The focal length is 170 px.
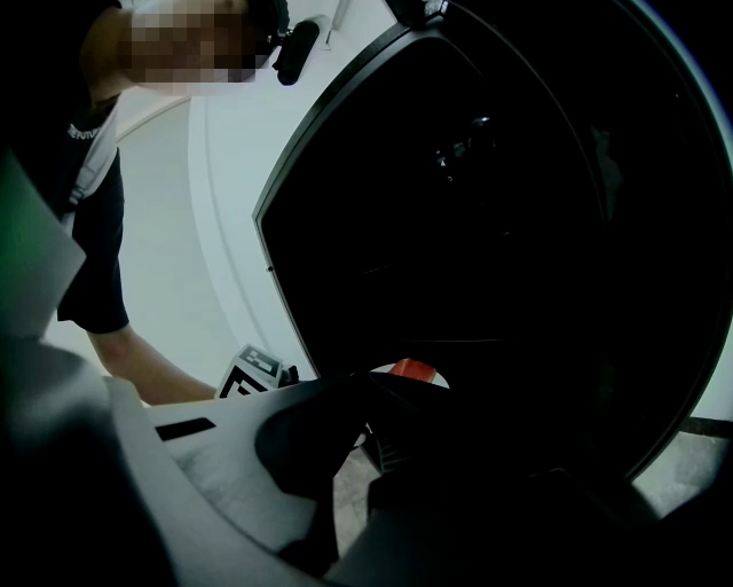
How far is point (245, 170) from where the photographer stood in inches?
21.39

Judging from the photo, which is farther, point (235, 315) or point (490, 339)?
point (235, 315)

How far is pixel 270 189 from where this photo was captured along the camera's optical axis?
19.8 centimetres

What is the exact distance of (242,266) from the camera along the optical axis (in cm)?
56.3

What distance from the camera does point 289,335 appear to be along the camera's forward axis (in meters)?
0.631

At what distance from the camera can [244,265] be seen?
56.7cm

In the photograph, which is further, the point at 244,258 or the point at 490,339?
the point at 244,258

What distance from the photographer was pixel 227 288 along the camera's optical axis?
1.784 feet

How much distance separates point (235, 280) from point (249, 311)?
0.421 ft

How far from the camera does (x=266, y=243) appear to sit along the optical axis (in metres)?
0.251

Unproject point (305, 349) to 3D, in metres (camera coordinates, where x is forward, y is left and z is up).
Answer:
(0.285, 0.112, -0.104)

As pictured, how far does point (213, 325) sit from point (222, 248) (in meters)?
0.304

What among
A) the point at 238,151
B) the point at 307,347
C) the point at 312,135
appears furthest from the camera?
the point at 238,151

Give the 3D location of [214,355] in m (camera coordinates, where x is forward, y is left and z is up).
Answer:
(0.546, 0.636, -0.273)

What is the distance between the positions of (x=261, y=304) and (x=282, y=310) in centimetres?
8.2

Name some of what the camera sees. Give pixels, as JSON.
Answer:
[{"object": "wedge", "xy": [415, 369]}]

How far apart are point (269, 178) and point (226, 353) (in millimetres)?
710

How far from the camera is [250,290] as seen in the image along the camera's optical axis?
57.6cm
